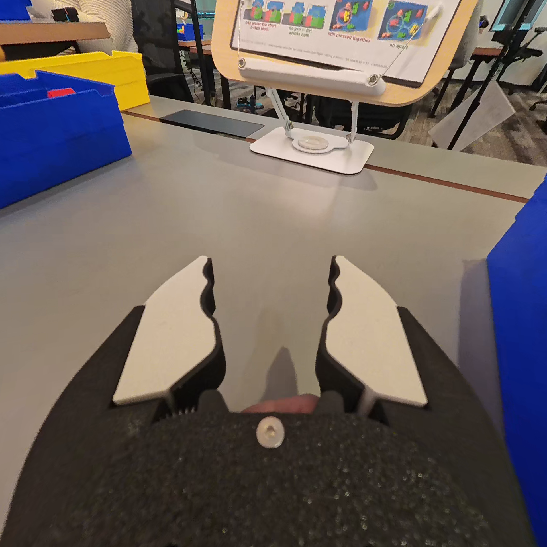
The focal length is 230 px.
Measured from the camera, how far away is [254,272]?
24.7 centimetres

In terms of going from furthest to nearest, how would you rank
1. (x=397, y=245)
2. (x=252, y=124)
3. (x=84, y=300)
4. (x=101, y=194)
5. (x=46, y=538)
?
(x=252, y=124) → (x=101, y=194) → (x=397, y=245) → (x=84, y=300) → (x=46, y=538)

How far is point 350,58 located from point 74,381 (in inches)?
16.63

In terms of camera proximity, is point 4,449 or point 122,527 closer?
point 122,527

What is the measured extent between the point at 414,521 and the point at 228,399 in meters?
0.148

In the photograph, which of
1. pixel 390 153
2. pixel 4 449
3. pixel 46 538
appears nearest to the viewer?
pixel 46 538

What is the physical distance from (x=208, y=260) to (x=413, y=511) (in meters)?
0.108

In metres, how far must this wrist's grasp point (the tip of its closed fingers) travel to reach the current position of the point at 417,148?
0.528

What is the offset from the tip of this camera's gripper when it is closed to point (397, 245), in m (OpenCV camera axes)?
(0.153, -0.025, 0.138)

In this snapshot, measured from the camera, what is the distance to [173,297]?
9.2cm

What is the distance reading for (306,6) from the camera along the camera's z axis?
0.305 m

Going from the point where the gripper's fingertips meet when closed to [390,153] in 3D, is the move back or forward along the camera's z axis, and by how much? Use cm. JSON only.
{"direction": "forward", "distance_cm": 32.2}

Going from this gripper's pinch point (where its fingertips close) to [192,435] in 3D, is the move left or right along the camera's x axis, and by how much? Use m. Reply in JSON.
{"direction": "left", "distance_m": 0.017}

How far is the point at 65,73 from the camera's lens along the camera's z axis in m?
0.476

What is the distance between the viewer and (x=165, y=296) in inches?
3.65

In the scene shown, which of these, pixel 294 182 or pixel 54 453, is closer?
pixel 54 453

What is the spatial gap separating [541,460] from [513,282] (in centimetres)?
13.8

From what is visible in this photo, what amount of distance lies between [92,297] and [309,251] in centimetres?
22.8

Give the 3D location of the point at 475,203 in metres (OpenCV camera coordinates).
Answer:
(0.306, -0.107, 0.348)

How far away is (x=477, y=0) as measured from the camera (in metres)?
0.251

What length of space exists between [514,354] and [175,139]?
1.995 ft

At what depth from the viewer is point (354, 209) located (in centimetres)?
33.2

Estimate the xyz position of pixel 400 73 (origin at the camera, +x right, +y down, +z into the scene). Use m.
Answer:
(0.159, -0.251, 0.288)

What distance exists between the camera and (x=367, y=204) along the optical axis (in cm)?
34.3

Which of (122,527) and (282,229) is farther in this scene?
(282,229)

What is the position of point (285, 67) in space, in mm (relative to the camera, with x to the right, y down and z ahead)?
(16, -284, 316)

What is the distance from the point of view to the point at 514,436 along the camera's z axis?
0.146 metres
